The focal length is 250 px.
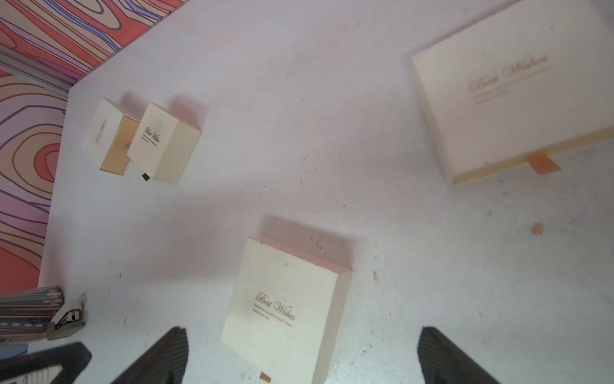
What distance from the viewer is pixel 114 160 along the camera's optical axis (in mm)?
389

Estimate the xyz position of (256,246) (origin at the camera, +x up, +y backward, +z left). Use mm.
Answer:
(-47, -226, 47)

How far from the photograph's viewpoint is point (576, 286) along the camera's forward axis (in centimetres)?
15.5

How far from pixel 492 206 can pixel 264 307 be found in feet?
0.627

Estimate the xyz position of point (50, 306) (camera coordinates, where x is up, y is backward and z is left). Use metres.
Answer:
(-0.180, -0.405, 0.431)

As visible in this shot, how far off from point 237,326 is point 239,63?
11.73 inches

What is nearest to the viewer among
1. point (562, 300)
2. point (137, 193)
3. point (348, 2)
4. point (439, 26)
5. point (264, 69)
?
point (562, 300)

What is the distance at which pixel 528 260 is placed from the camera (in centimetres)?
16.7

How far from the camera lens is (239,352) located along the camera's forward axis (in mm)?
211

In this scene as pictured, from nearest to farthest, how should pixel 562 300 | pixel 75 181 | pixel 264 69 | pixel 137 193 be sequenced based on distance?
pixel 562 300, pixel 264 69, pixel 137 193, pixel 75 181

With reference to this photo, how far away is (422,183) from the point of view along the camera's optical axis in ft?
0.673

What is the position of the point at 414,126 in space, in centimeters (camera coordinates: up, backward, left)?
(5.2, -21.7, -9.2)

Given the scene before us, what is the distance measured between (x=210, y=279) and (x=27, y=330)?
0.367 metres

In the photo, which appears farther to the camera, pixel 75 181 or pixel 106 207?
pixel 75 181

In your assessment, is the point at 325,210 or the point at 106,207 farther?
the point at 106,207

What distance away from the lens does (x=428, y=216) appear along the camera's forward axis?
198 mm

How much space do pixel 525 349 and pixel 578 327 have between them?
0.031 meters

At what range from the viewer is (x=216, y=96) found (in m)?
0.344

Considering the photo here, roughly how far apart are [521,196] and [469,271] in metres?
0.060

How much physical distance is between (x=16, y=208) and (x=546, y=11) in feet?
2.768

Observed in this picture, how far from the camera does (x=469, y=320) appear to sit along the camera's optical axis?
0.174 meters

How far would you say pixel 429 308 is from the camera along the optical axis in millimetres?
185

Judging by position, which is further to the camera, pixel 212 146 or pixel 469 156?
pixel 212 146
